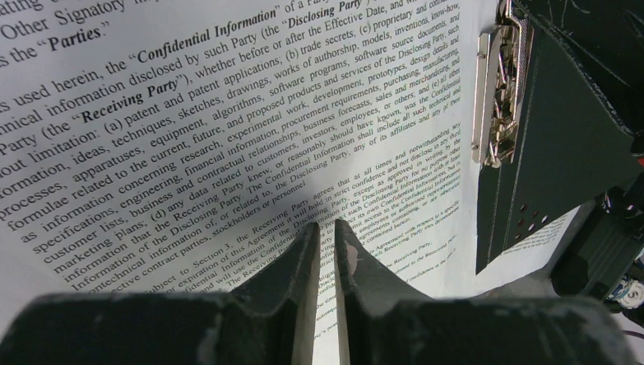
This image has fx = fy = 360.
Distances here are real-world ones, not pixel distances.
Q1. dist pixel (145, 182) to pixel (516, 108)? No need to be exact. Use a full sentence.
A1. A string stretched from pixel (145, 182) to pixel (516, 108) would measure 18 cm.

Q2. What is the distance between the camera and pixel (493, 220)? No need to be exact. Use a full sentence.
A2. The distance between the camera and pixel (493, 220) comes out to 24 cm.

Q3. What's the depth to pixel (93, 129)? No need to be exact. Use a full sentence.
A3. Relative to the camera, pixel (93, 129) sits at a depth of 9 cm.

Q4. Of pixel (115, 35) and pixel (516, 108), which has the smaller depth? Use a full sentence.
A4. Of the two, pixel (115, 35) and pixel (516, 108), the one nearest the camera is pixel (115, 35).

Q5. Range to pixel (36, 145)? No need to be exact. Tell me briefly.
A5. The depth of pixel (36, 145) is 8 cm.

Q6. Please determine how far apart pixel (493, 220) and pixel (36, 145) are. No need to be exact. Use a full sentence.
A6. A string stretched from pixel (493, 220) to pixel (36, 145) would measure 24 cm.

